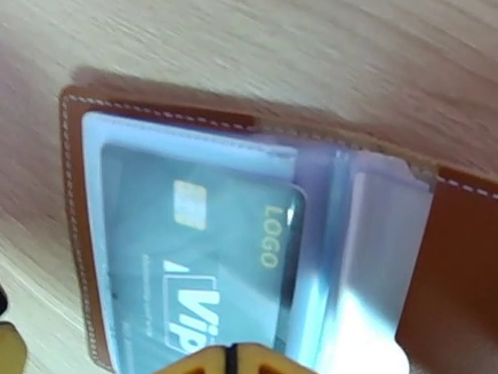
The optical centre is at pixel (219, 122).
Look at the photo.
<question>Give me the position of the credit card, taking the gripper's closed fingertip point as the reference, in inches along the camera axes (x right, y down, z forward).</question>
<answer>[-0.3, -0.9, 0.9]</answer>
